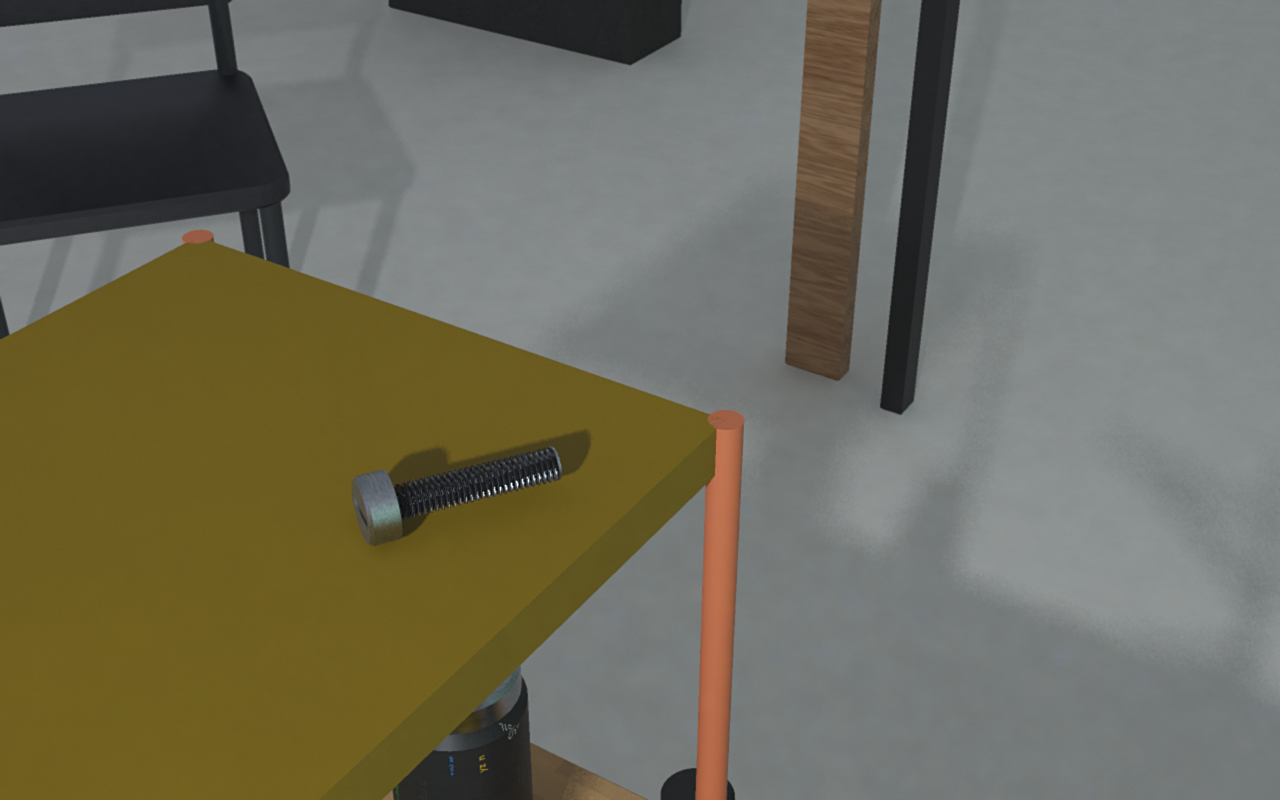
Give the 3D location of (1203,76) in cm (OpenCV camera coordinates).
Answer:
(123.7, -71.0, 347.4)

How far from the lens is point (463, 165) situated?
307.3 centimetres

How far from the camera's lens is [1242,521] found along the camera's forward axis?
2.13 meters

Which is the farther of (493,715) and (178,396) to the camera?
(493,715)

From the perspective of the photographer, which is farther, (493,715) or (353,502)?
(493,715)

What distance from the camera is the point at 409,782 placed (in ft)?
2.22

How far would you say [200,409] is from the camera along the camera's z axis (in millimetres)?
470

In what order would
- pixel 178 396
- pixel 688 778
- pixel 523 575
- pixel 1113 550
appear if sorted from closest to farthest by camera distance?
pixel 523 575, pixel 178 396, pixel 688 778, pixel 1113 550

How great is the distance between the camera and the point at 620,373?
243.6cm

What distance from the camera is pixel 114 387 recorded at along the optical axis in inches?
18.92

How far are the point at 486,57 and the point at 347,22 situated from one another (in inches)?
16.29

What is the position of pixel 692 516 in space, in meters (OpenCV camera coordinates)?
(0.071, 0.157, 2.132)

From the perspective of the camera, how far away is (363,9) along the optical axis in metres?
3.82

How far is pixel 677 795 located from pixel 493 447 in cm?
23.6

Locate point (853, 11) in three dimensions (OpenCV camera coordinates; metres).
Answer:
(0.285, -0.518, 2.112)

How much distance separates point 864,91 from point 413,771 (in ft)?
5.41

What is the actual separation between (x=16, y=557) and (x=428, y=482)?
0.355 feet

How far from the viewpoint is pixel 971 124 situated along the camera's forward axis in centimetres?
324.8

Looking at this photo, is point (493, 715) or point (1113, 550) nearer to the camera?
point (493, 715)

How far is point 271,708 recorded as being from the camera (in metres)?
0.36

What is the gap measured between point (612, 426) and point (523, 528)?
54 mm

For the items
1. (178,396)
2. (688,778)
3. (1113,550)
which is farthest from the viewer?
(1113,550)

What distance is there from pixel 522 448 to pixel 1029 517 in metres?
1.77
